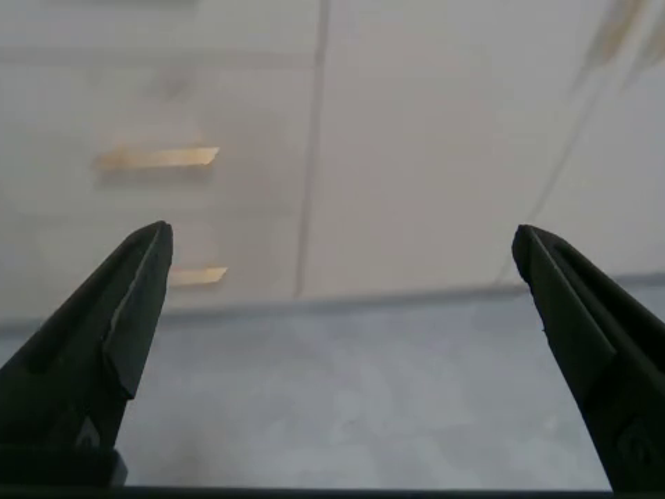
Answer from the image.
Input: Who's closer to the camera, the spot at pixel (281, 25) or the spot at pixel (291, 455)?
Output: the spot at pixel (281, 25)
Input: In this picture, how far from the camera is the spot at pixel (334, 50)?
Output: roughly 588 millimetres
Input: Where along the depth axis is the spot at pixel (313, 67), counting from the camera?
Output: roughly 597 millimetres
Input: Say how far the spot at pixel (313, 67) is from the spot at pixel (431, 54).
Output: roughly 165 millimetres
Input: In terms of depth, which comes first from the camera: the spot at pixel (460, 140) or the spot at pixel (431, 54)?
Output: the spot at pixel (431, 54)
